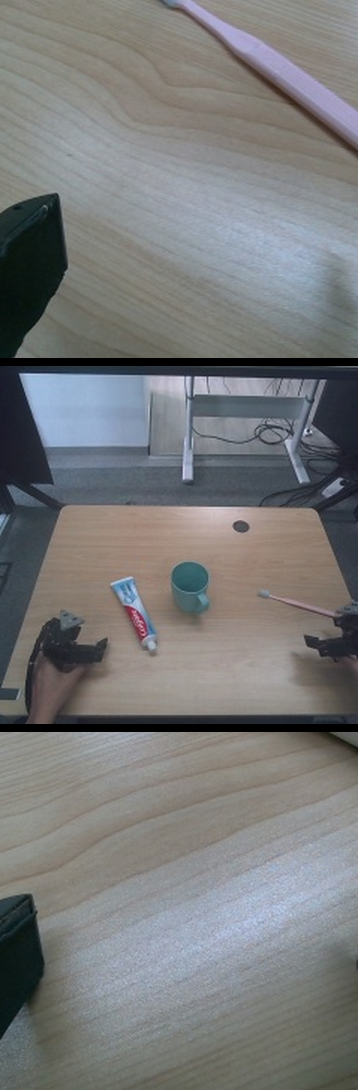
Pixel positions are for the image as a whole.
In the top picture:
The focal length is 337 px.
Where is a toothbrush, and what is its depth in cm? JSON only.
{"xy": [318, 99], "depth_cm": 14.4}
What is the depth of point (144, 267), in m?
0.128
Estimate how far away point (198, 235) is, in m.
0.131
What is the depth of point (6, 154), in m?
0.155
